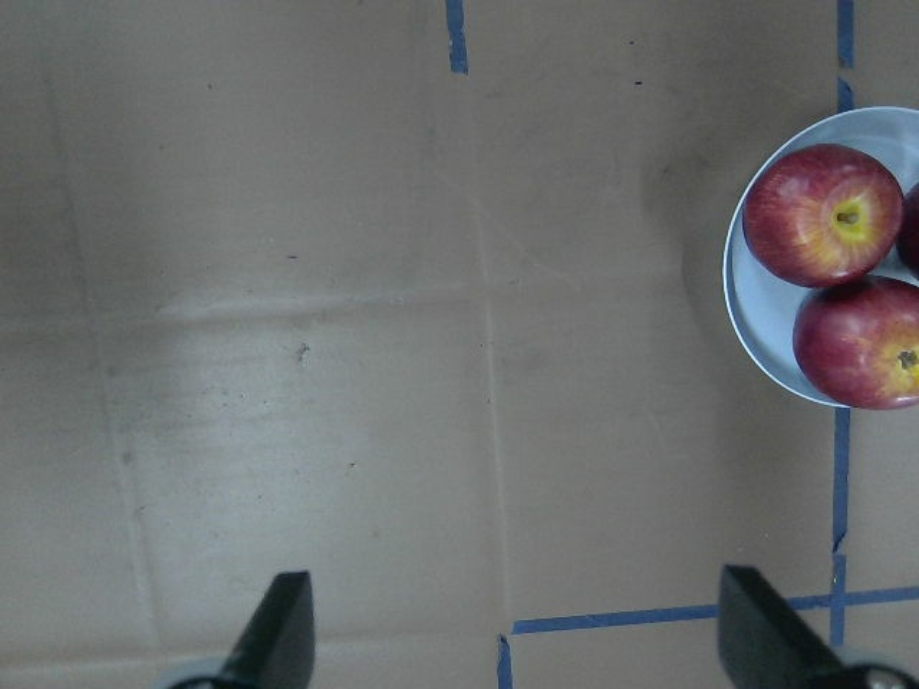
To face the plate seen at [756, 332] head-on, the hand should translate 17cm right and 4cm up.
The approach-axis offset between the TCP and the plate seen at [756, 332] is 27cm.
